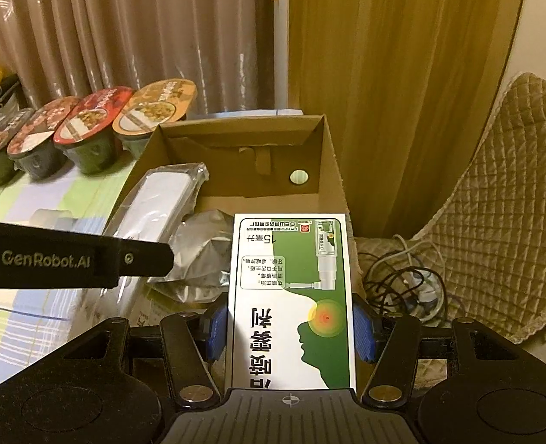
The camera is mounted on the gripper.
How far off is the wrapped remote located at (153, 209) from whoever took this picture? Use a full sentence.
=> The depth of the wrapped remote located at (153, 209) is 7.2 inches.
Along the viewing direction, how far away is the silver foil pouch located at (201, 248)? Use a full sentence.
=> The distance from the camera to the silver foil pouch located at (201, 248) comes out to 11.3 inches.
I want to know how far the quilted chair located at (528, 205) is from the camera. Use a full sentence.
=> The camera is separated from the quilted chair located at (528, 205) by 17.7 inches.
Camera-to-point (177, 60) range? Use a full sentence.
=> From the look of it, point (177, 60) is 51.6 inches from the camera.
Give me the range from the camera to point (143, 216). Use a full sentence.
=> Looking through the camera, point (143, 216) is about 7.2 inches away.
